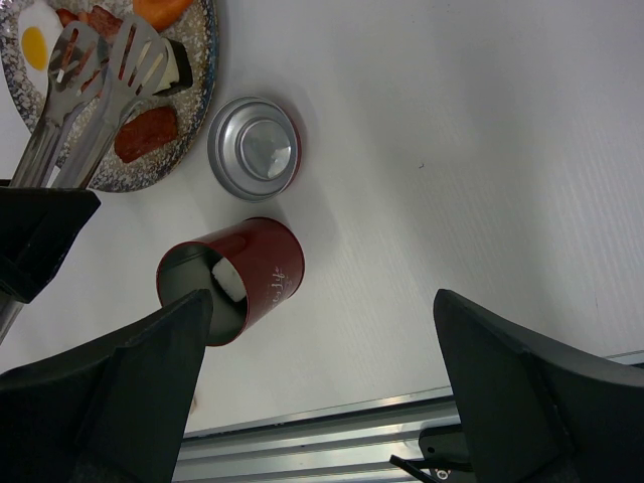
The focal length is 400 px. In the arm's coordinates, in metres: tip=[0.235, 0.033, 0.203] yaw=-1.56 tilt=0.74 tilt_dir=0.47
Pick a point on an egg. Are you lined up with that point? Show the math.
Egg: at (38, 24)
Spot straight below the gripper: (412, 221)
Offset right in the image ≈ -0.356 m
Offset up in the image ≈ 0.180 m
Image right, in the arm's axes = (cos(yaw), sin(yaw)) = (cos(-1.56), sin(-1.56)) = (0.011, -1.000)
Image up, in the arm's axes = (-sin(yaw), cos(yaw)) = (1.000, 0.011)
Move = offset right × image right + offset up × image up = -0.356 × (0.011, -1.000) + 0.180 × (1.000, 0.011) = (0.176, 0.358) m
New position = tip + move = (0.235, 0.033) + (0.176, 0.358) = (0.411, 0.391) m
Distance to move = √(0.176² + 0.358²) = 0.399 m
Lined up (within 0.02 m)? 0.399 ≥ 0.02, so no
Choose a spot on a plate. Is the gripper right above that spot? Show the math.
Plate: at (195, 29)
Spot straight below the gripper: (412, 221)
Offset right in the image ≈ -0.190 m
Offset up in the image ≈ 0.163 m
Image right, in the arm's axes = (cos(yaw), sin(yaw)) = (cos(-1.56), sin(-1.56)) = (0.011, -1.000)
Image up, in the arm's axes = (-sin(yaw), cos(yaw)) = (1.000, 0.011)
Move = offset right × image right + offset up × image up = -0.190 × (0.011, -1.000) + 0.163 × (1.000, 0.011) = (0.161, 0.192) m
New position = tip + move = (0.235, 0.033) + (0.161, 0.192) = (0.396, 0.225) m
Distance to move = √(0.161² + 0.192²) = 0.251 m
Lined up (within 0.02 m)? 0.251 ≥ 0.02, so no
